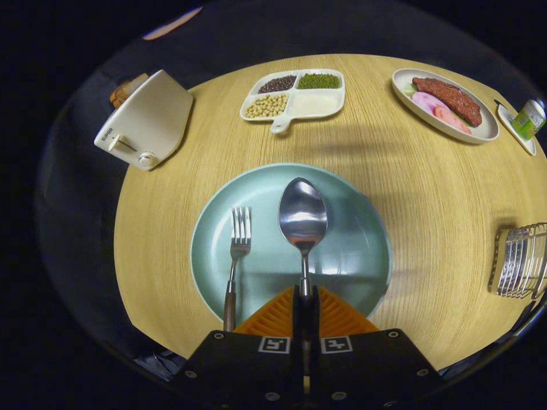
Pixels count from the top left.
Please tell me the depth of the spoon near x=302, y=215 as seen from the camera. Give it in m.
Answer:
The distance between the lens and the spoon near x=302, y=215 is 0.163 m.
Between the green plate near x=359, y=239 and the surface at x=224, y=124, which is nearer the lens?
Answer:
Between the surface at x=224, y=124 and the green plate near x=359, y=239, the lens is nearest to the green plate near x=359, y=239.
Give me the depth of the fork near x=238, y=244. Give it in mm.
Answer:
The z-distance from the camera to the fork near x=238, y=244 is 208 mm.
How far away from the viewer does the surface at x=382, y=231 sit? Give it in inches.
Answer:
In this image, the depth of the surface at x=382, y=231 is roughly 5.6 in.
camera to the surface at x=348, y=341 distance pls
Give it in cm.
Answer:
From the lens, the surface at x=348, y=341 is about 5.6 cm away.
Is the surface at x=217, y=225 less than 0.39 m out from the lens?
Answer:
Yes.
